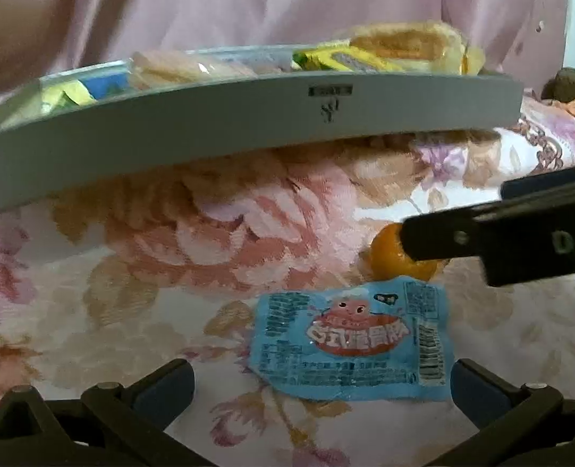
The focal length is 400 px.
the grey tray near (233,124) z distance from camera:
16.7 cm
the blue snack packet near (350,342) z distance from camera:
16.0 cm
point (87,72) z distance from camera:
32.8 cm
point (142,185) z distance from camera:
20.3 cm
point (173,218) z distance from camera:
20.8 cm
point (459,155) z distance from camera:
24.6 cm
